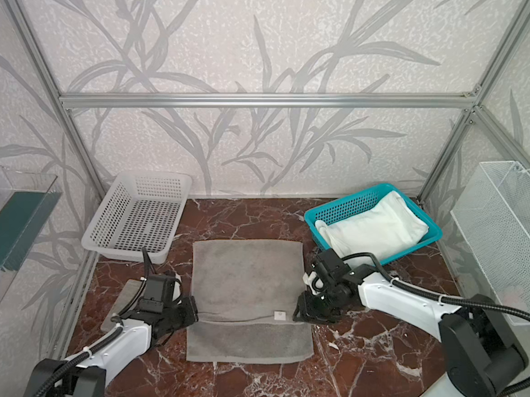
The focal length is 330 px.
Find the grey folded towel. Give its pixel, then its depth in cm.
(245, 291), 98.5 cm
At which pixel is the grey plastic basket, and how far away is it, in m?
(141, 211), 1.204 m
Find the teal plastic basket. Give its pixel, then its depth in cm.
(352, 204), 112.9 cm
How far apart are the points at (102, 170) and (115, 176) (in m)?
0.048
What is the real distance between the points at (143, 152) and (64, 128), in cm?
24.1
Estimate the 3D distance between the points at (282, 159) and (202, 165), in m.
0.284
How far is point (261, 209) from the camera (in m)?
1.220
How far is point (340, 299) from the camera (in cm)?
69.1
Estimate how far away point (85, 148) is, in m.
1.092
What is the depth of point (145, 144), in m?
1.112
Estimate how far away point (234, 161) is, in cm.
117.8
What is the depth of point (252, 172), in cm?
121.5
